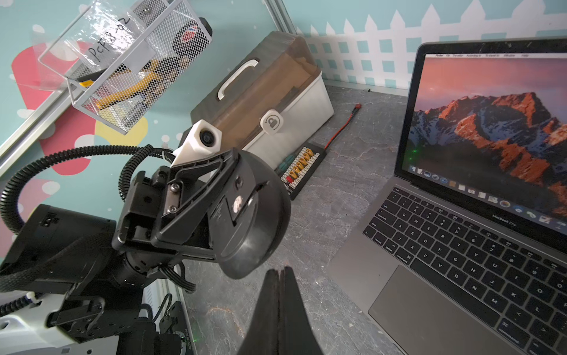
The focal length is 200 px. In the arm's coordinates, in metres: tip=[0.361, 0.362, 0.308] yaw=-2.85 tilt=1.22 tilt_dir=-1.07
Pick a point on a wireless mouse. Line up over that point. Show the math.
Wireless mouse: at (254, 227)
Spot straight below the gripper: (380, 331)
Offset right in the image ≈ -0.007 m
Offset up in the image ≈ 0.023 m
Image right, in the arm's axes = (cos(yaw), sin(yaw)) = (cos(-2.85), sin(-2.85)) = (-0.958, -0.287)
Image up, in the arm's axes = (-sin(yaw), cos(yaw)) = (0.287, -0.958)
Move = offset right * image right + offset up * image up = -0.007 * (-0.958, -0.287) + 0.023 * (0.287, -0.958) = (0.013, -0.020) m
New position = tip + move = (0.361, 0.362) + (0.013, -0.020) = (0.374, 0.342) m
Distance to move = sqrt(0.013^2 + (-0.020)^2) = 0.024 m
Lined up before moving (within 0.02 m)? 0.024 >= 0.02, so no
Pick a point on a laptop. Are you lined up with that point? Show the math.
Laptop: at (460, 245)
Spot straight below the gripper: (380, 331)
Offset right in the image ≈ 0.137 m
Offset up in the image ≈ 0.088 m
Image right, in the arm's axes = (cos(yaw), sin(yaw)) = (cos(-2.85), sin(-2.85)) = (-0.958, -0.287)
Image up, in the arm's axes = (-sin(yaw), cos(yaw)) = (0.287, -0.958)
Move = offset right * image right + offset up * image up = 0.137 * (-0.958, -0.287) + 0.088 * (0.287, -0.958) = (-0.106, -0.124) m
New position = tip + move = (0.361, 0.362) + (-0.106, -0.124) = (0.255, 0.238) m
Distance to move = sqrt((-0.106)^2 + (-0.124)^2) = 0.163 m
Lined up (within 0.02 m)? 0.163 >= 0.02, so no
